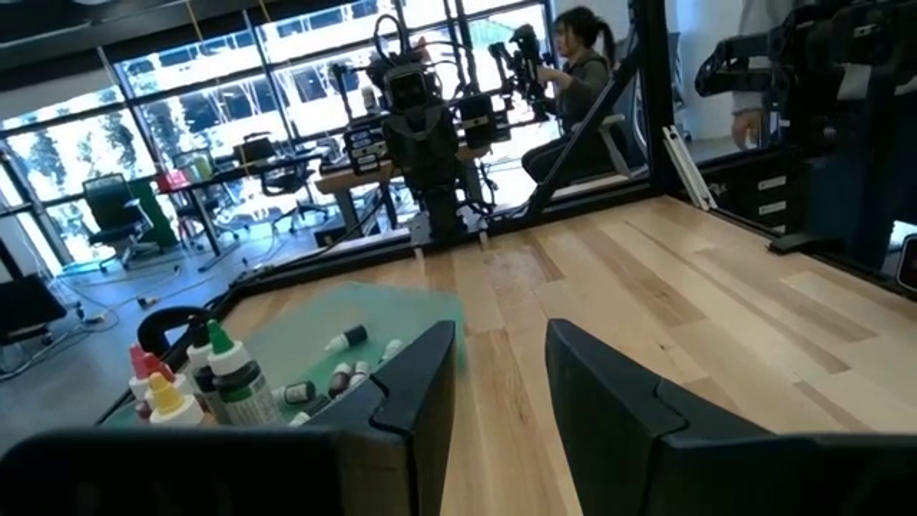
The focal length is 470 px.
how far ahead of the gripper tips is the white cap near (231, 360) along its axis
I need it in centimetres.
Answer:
~20.6 centimetres
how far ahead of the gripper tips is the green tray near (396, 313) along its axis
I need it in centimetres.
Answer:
~34.4 centimetres
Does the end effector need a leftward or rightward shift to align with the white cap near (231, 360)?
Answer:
Left
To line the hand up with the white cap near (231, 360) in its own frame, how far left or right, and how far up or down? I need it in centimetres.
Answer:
18.5 centimetres to the left, then 13.4 centimetres down
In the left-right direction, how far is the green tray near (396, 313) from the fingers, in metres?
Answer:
0.080 metres to the left
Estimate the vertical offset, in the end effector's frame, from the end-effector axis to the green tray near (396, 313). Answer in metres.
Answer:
0.161 metres down
